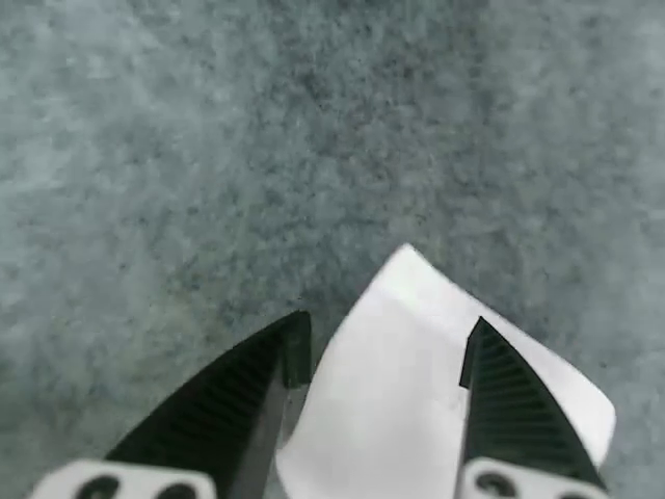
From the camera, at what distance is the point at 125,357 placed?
0.142 meters

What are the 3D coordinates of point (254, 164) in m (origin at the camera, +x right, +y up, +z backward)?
(-0.024, 0.024, -0.130)

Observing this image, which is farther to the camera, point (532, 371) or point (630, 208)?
point (630, 208)

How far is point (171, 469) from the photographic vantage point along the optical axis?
0.257 ft

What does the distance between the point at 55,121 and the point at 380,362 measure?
0.367ft

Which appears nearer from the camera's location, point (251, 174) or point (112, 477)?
point (112, 477)

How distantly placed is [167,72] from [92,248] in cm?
5.3

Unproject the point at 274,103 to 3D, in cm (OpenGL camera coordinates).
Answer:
(-1.8, 3.9, -12.6)

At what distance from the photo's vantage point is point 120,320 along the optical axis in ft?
0.457

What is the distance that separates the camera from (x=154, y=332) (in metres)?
0.141

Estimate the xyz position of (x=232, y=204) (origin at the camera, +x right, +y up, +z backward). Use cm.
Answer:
(-3.1, 1.3, -13.2)

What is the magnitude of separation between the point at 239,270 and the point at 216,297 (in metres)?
0.011

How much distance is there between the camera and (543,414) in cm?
9.1

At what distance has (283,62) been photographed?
0.405 feet

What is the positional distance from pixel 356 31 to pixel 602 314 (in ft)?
0.374

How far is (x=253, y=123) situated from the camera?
0.416ft

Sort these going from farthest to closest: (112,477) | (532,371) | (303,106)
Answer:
(303,106) > (532,371) > (112,477)

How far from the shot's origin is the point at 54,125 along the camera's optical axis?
0.123 metres

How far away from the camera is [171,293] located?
13.8 centimetres

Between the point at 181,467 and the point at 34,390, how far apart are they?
9.3 centimetres

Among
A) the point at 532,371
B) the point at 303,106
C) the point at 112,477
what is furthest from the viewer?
the point at 303,106

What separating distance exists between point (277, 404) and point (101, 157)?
0.080 m

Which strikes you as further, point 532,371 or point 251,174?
point 251,174
